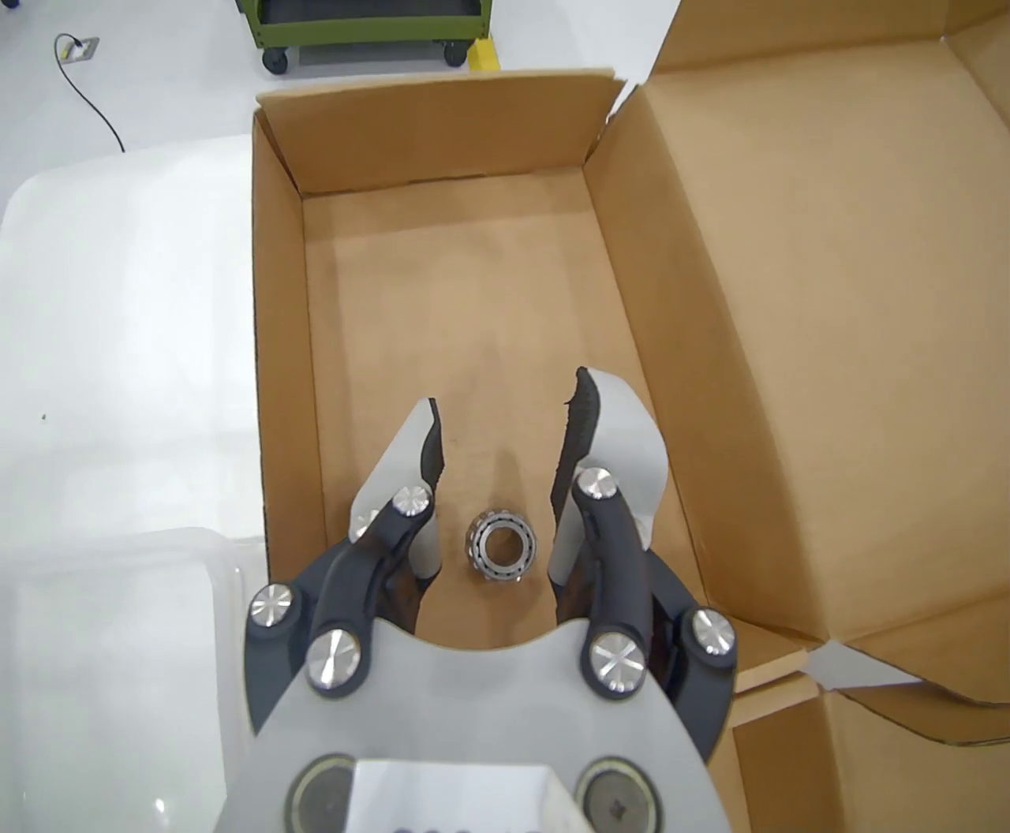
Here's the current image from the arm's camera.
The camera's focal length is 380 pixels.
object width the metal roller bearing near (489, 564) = 3.5 cm
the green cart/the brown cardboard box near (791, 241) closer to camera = The brown cardboard box
